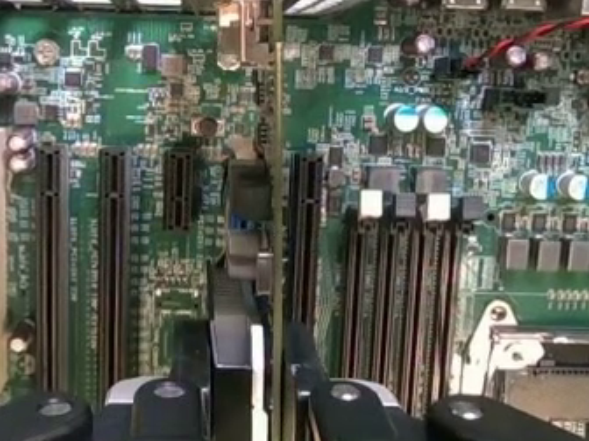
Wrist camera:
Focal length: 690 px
Prompt: From this vantage point, how far off is pixel (127, 289)? A rough figure will do. Tell me briefly.
Response: Estimated at 223 millimetres.

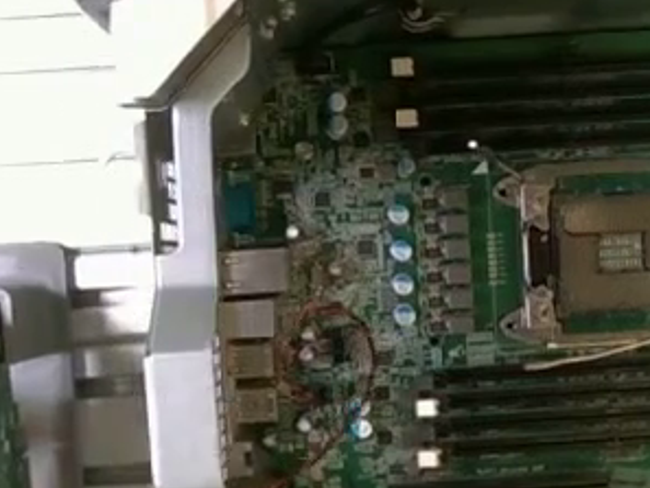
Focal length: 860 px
Prompt: From this vantage point, how far off is pixel (51, 338)? A rough figure will do. Tell me briefly.
Response: Estimated at 374 millimetres.

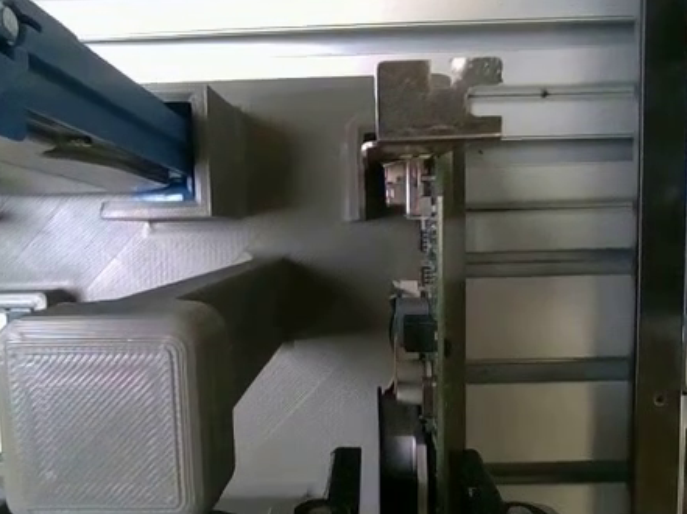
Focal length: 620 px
Prompt: From this vantage point, how far off is pixel (655, 77)? A rough figure will do. Tell me briefly.
Response: Estimated at 196 millimetres.

